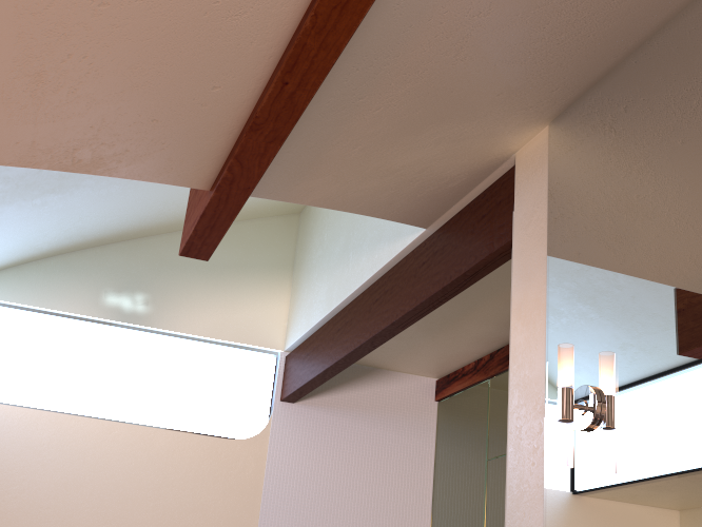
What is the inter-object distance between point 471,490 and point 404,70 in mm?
3374

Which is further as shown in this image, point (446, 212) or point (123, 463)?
point (123, 463)

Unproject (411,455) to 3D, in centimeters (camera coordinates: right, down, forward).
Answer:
(37, 119, 574)

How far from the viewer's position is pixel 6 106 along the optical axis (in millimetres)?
1873

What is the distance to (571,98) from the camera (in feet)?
9.80

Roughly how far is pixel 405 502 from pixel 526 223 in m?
2.97

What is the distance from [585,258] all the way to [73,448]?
3371 mm

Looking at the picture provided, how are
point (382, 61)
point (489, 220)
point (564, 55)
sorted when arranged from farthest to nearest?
point (489, 220), point (564, 55), point (382, 61)

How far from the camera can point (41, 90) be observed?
6.13ft

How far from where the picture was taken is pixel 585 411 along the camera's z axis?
2.46 meters

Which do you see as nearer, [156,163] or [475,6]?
[475,6]

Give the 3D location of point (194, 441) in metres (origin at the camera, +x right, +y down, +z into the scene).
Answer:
(-0.90, 1.02, 5.29)

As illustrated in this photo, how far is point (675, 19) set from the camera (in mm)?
2608

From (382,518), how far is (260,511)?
29.6 inches

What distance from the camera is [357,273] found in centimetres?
468

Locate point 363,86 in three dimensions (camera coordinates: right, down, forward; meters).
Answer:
(0.03, -0.45, 2.42)

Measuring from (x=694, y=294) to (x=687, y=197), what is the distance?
261 millimetres

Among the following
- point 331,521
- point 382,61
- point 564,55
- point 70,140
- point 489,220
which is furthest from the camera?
point 331,521

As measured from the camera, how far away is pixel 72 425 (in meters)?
5.08

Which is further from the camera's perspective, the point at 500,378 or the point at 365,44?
the point at 500,378

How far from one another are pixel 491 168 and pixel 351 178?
0.62 metres

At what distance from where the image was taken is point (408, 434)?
19.0 ft

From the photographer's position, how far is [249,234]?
595 centimetres
